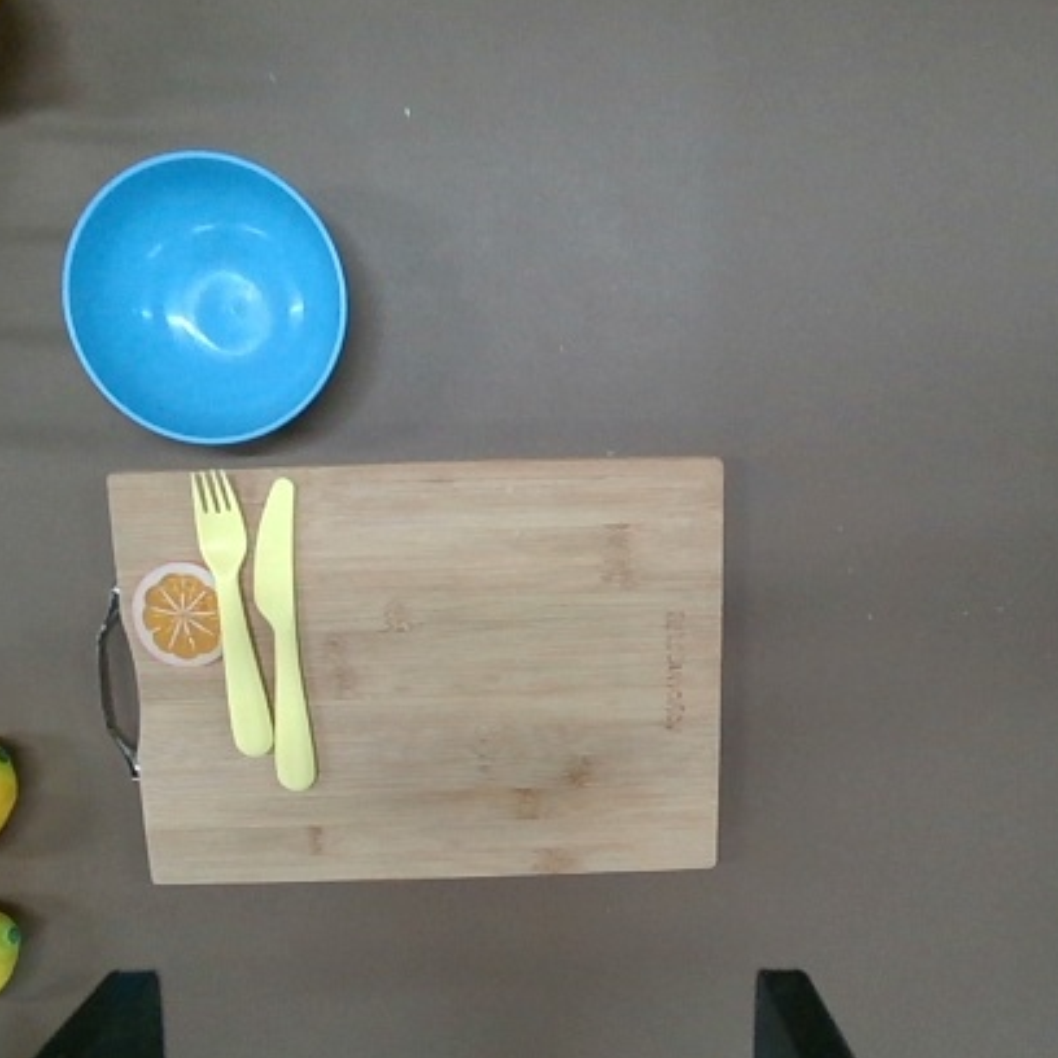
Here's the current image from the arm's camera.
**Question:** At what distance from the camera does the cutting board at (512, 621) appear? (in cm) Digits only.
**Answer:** 55.3

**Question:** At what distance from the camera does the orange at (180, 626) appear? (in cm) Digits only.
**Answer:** 54.5

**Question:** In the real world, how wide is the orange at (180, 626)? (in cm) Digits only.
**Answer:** 4.6

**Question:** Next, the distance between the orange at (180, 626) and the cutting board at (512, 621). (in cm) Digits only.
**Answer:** 18.0

